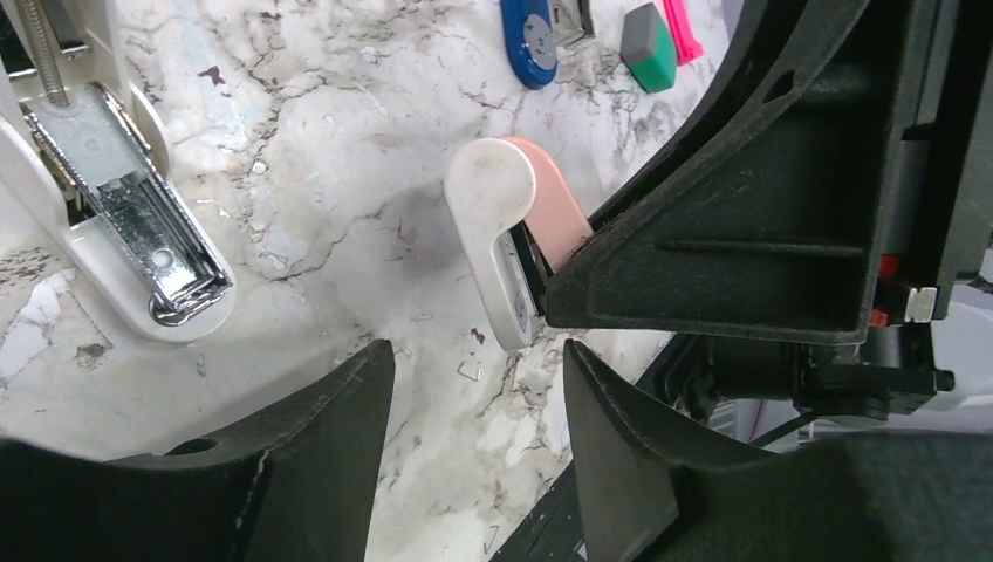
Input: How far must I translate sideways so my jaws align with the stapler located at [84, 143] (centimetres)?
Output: Left by 8.3 cm
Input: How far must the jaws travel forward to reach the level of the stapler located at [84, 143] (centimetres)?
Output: 1.3 cm
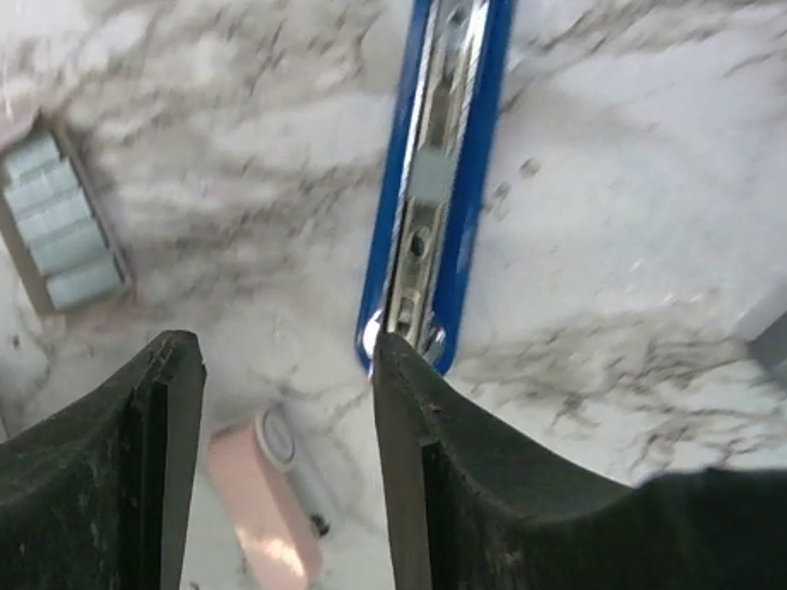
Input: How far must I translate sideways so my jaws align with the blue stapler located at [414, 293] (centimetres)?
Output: Right by 3.9 cm
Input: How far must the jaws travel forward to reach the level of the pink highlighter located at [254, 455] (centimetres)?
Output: 3.6 cm
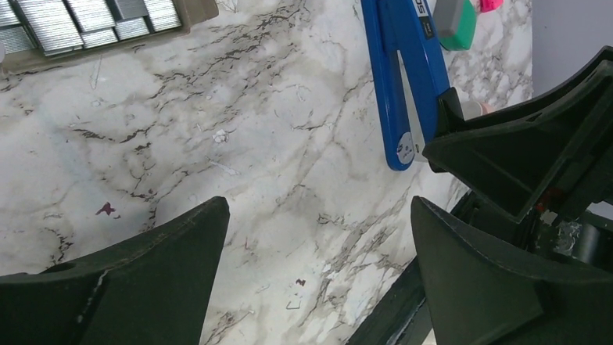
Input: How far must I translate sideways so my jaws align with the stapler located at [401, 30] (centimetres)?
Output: Right by 5.4 cm
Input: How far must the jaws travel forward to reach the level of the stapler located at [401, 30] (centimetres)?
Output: 13.7 cm
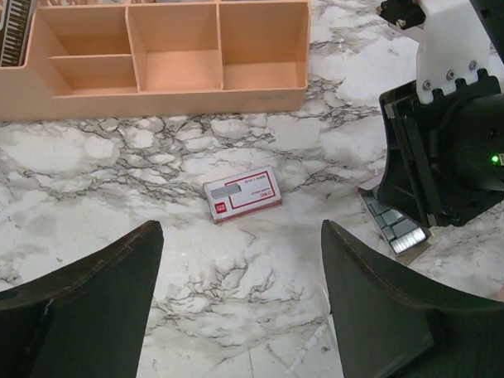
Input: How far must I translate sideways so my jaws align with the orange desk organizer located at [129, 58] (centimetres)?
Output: Left by 11.2 cm
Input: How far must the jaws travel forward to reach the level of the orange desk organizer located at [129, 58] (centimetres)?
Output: 22.6 cm
